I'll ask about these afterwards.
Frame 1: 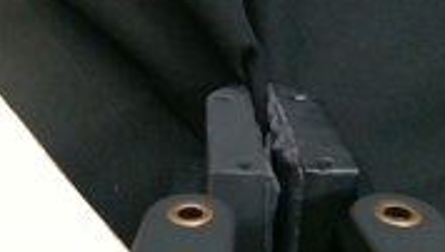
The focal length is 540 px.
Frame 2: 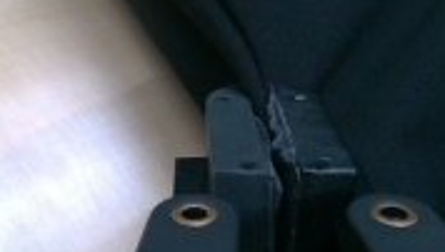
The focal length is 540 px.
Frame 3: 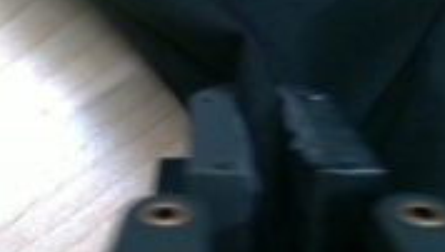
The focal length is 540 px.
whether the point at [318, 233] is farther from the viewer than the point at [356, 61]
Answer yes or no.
no
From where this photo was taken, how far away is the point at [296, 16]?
14.4 cm
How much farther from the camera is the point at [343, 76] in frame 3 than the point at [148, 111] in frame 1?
3.3 cm
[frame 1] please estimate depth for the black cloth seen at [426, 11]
14.5 cm
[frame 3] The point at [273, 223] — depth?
9.1 cm
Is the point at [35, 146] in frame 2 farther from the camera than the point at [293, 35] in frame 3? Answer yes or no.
no
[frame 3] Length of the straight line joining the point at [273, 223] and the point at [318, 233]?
1.2 cm
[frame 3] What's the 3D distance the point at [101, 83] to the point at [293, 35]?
5.0 cm
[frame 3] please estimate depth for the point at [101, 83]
12.5 cm
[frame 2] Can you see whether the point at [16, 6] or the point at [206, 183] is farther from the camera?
the point at [16, 6]
